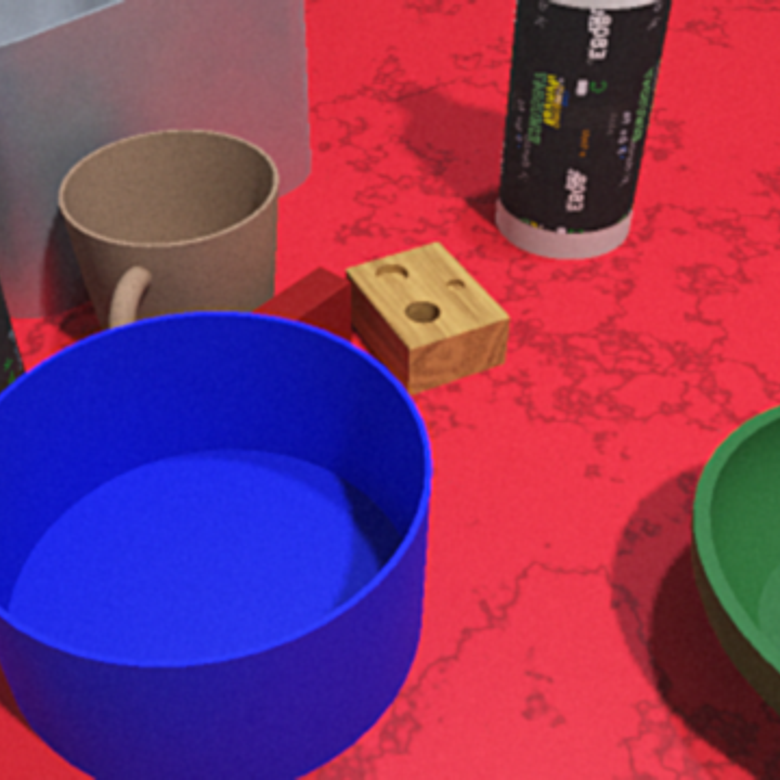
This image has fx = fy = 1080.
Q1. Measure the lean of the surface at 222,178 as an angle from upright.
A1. ~5°

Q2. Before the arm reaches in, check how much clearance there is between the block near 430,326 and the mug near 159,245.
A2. ~32 mm

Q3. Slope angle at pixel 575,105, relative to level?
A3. ~90°

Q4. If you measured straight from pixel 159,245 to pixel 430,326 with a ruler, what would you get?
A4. ~119 mm

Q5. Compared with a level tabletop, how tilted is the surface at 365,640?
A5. ~90°

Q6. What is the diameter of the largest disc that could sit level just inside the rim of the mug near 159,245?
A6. ~87 mm

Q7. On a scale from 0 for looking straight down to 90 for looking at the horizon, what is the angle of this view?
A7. ~48°

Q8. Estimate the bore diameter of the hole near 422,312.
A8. ~16 mm

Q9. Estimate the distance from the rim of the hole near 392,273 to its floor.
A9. ~5 mm

